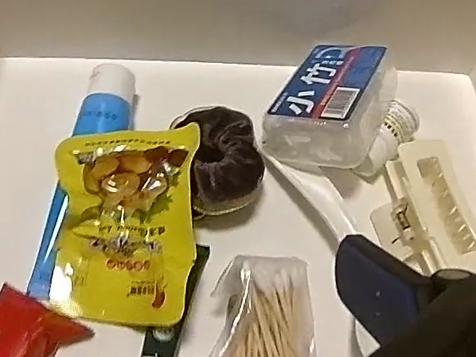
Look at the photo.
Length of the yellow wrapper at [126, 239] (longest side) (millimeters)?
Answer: 103
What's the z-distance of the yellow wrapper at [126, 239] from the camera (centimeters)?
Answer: 29.2
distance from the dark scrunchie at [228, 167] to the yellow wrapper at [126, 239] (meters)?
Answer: 0.064
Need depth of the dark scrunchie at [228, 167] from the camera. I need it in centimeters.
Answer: 30.6
